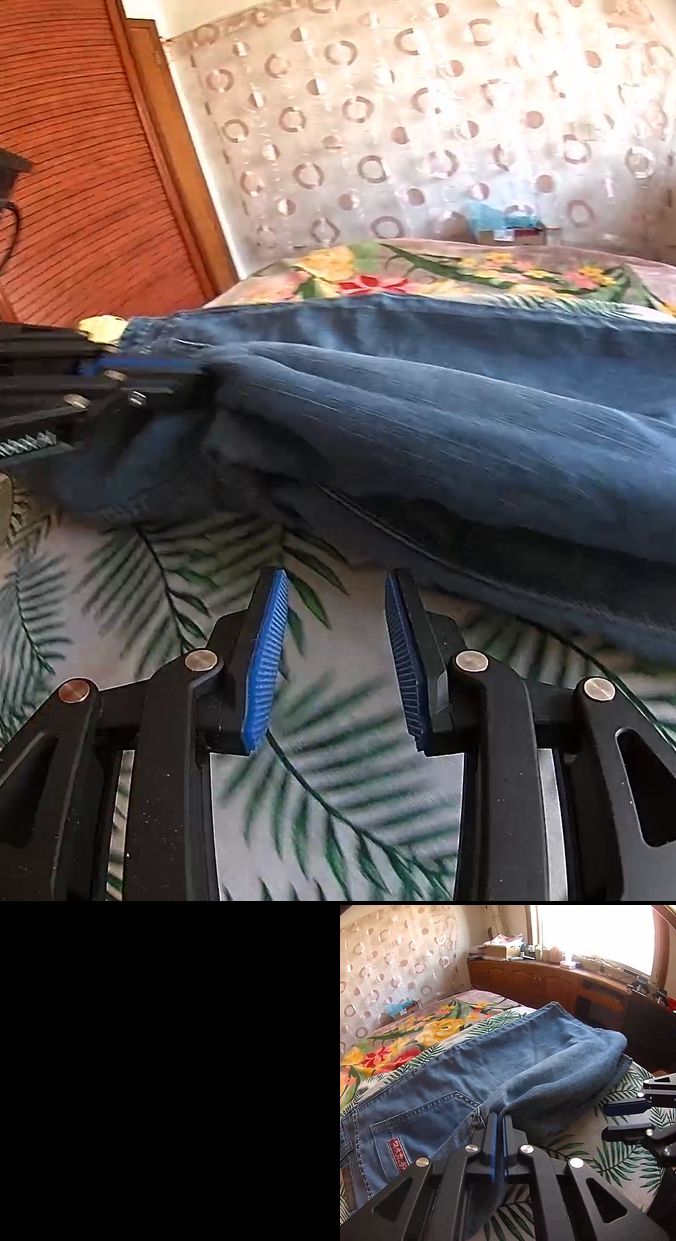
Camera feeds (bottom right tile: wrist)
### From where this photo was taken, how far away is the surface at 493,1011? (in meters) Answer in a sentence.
Relative to the camera, the surface at 493,1011 sits at a depth of 0.93 m.

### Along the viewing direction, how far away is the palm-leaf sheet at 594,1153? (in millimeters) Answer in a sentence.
From the viewpoint of this photo, the palm-leaf sheet at 594,1153 is 154 mm away.

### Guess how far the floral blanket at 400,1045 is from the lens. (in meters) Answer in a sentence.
The camera sees the floral blanket at 400,1045 at a depth of 0.76 m.

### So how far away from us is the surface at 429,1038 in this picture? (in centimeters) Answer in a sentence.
The surface at 429,1038 lies at roughly 77 cm from the camera.

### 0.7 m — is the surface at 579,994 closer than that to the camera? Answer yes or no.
no

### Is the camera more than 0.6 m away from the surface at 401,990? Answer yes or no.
yes

